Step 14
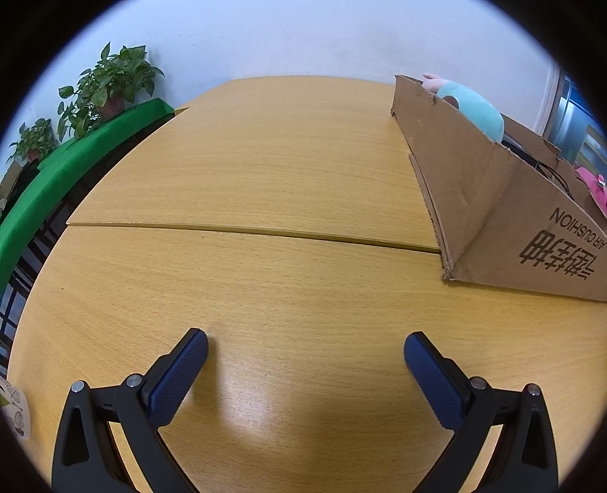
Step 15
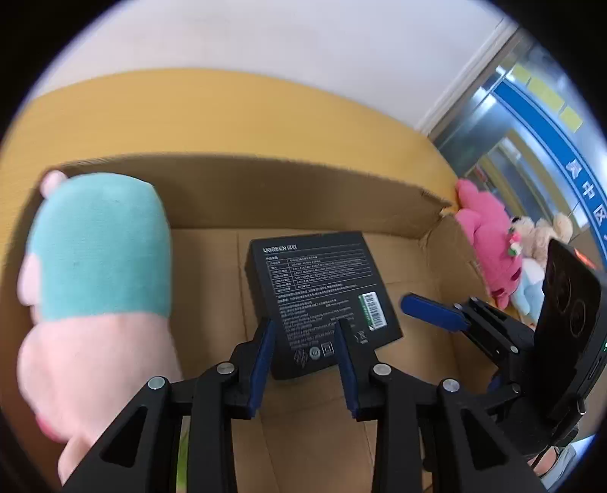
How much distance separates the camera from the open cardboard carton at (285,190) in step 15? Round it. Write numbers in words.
Seven inches.
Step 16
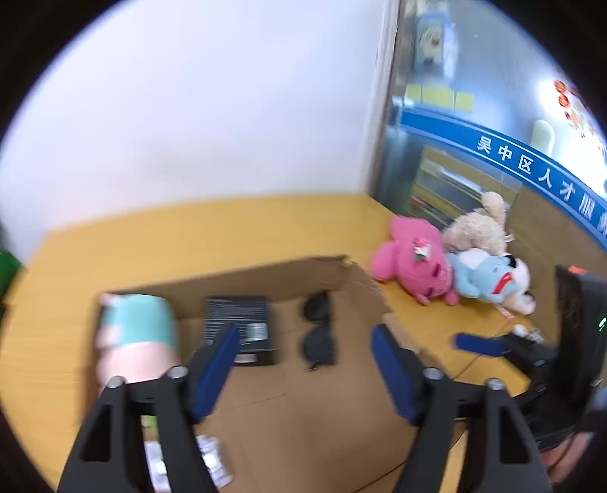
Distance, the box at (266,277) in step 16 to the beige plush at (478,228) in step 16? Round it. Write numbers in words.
Nineteen inches.
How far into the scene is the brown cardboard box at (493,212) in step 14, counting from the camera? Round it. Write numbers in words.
Four inches.
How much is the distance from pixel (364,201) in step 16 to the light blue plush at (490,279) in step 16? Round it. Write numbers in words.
Twenty-four inches.
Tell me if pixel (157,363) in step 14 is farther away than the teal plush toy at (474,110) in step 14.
No.
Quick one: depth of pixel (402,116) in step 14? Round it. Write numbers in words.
Eleven inches.
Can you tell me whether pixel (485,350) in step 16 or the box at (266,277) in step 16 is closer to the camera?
Pixel (485,350) in step 16.
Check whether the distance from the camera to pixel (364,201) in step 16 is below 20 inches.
No.
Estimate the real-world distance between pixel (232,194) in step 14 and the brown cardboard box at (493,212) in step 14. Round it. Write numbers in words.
Eight inches.
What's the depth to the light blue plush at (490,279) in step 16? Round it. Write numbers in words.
Fifteen inches.
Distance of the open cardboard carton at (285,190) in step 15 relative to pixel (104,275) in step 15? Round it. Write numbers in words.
Six inches.
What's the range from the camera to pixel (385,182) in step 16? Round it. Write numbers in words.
Thirty-seven inches.
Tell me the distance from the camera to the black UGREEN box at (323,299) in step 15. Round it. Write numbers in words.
Six inches.
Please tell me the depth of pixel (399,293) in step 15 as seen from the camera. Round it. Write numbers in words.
Ten inches.
